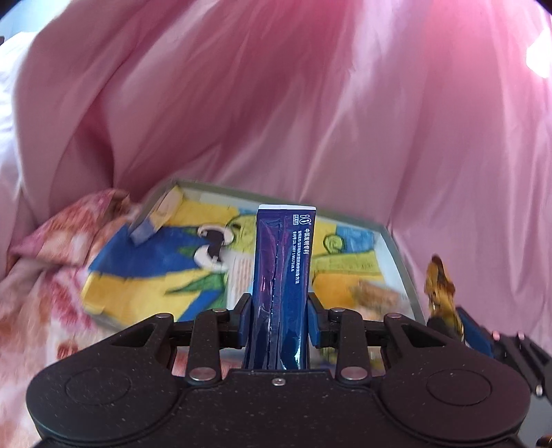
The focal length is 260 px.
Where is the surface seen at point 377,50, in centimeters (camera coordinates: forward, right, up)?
(25.7, 13.0, 24.9)

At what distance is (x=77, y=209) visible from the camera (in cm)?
25.4

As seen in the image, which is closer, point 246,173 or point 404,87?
point 404,87

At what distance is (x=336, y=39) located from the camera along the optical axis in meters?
0.30

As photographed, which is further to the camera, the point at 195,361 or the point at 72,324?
the point at 72,324

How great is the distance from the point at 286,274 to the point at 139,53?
12.80 inches

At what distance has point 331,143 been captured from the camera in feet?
1.12

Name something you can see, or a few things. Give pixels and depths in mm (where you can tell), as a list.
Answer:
- grey-rimmed tray (390, 248): 371 mm
- floral bedding (52, 276)
- pink curtain (311, 103): 387 mm
- blurred small box (155, 221): 308 mm
- dark blue packet (281, 276): 151 mm

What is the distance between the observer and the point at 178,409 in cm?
4.7

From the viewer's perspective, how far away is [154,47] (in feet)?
0.71

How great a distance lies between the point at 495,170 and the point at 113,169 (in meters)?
0.68

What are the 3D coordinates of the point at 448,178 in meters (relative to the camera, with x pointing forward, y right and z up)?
(0.391, 0.309, 0.109)

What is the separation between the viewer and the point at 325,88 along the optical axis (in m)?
0.33

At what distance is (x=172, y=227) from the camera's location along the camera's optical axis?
327 millimetres

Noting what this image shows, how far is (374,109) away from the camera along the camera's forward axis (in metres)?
0.30

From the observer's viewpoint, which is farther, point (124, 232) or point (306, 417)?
point (124, 232)

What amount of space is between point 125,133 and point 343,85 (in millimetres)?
300

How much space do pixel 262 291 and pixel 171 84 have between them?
0.926 ft
